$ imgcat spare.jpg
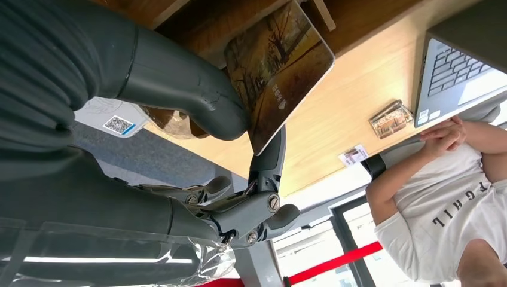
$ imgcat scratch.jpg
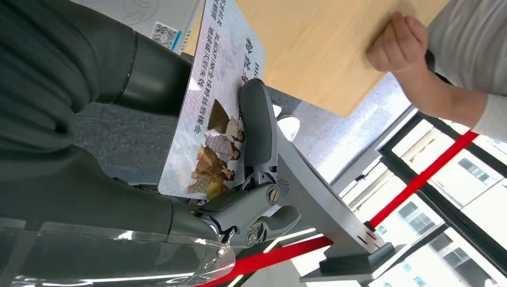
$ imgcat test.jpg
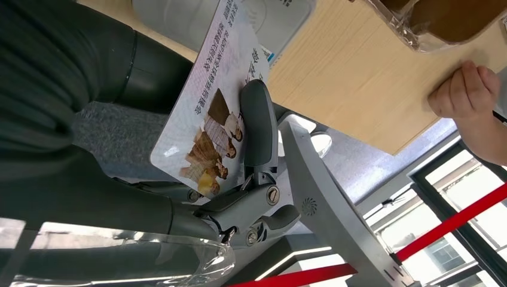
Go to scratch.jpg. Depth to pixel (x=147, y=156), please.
About 143.4 centimetres
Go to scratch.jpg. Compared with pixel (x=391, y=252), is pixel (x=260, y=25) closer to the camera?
Yes
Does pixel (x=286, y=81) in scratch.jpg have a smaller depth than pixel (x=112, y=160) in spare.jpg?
Yes
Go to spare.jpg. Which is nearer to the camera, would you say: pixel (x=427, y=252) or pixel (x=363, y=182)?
Pixel (x=427, y=252)
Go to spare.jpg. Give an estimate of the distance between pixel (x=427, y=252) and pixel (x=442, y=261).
About 4.5 centimetres
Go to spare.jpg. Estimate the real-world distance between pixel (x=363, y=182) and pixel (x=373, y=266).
About 105.1 centimetres
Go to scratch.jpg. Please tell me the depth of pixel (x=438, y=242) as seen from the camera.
About 297.0 centimetres
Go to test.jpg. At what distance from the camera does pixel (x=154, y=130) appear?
About 127.2 centimetres
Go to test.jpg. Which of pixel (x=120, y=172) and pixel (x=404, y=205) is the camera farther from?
Pixel (x=404, y=205)
